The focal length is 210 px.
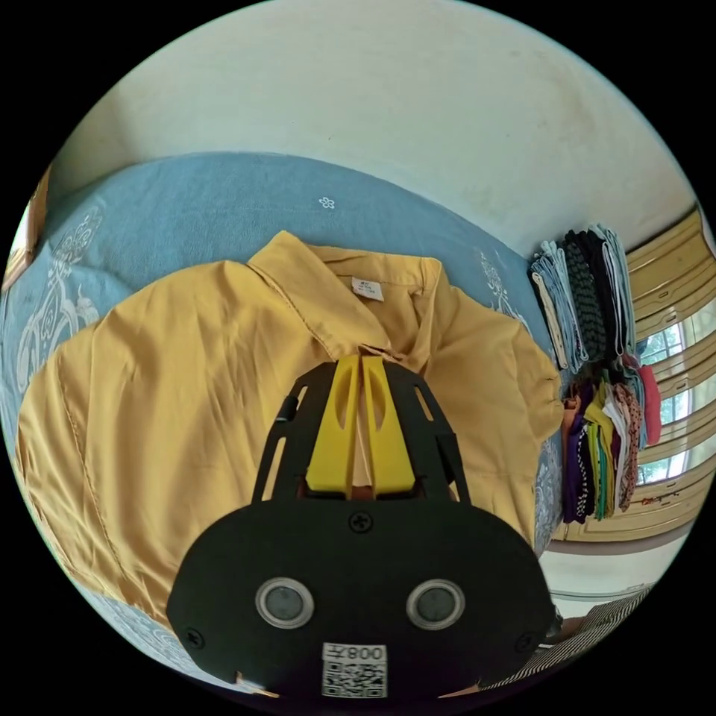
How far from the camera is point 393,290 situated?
0.819ft

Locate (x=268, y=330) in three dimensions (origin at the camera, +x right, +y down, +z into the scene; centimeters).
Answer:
(-7.7, -2.9, 16.5)

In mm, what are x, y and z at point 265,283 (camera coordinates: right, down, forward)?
(-80, -69, 160)

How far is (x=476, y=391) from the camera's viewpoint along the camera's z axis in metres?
0.277

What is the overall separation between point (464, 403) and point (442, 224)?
1.236 feet

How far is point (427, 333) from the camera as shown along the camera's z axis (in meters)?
0.225

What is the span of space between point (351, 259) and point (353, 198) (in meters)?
0.141

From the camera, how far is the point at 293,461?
0.066 m

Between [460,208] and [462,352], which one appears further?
[460,208]

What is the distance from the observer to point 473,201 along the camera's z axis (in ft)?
1.374

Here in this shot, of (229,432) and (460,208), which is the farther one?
(460,208)

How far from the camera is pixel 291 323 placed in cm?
17.1

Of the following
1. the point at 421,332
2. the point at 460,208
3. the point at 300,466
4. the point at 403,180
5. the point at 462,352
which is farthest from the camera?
the point at 460,208

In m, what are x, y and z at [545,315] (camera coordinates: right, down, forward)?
(0.671, -0.178, 0.564)

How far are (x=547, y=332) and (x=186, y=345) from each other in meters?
0.912

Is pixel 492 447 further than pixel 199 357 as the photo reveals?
Yes

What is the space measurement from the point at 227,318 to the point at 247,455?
11.2 centimetres

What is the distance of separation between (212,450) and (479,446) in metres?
0.317

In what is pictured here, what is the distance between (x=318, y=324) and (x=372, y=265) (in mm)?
128

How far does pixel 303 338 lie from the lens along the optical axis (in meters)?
0.174

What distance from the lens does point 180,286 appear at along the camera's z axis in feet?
0.443

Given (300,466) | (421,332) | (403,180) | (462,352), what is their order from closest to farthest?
(300,466) → (421,332) → (462,352) → (403,180)

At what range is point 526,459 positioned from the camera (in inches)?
11.69
